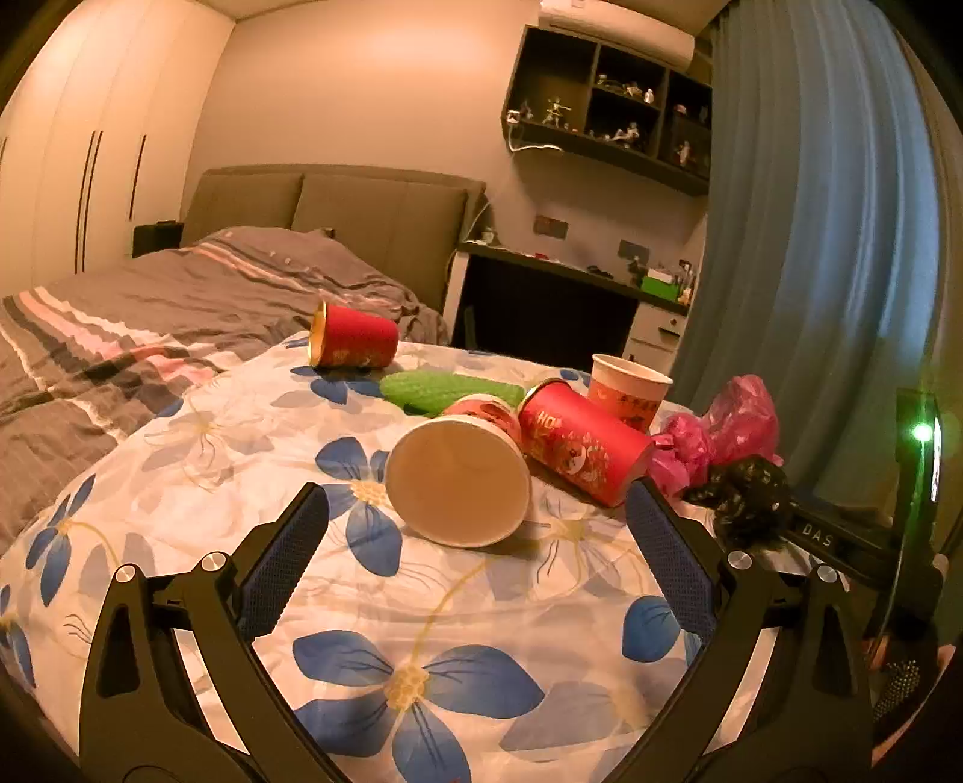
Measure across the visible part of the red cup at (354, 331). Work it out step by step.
Real size ≈ 5.5 cm
Opposite edges: (347, 366), (359, 312)
Size in the image = √((359 − 347)² + (366 − 312)²) = 55 px
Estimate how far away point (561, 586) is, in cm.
16.0
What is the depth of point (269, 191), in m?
1.554
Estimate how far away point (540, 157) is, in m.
1.589
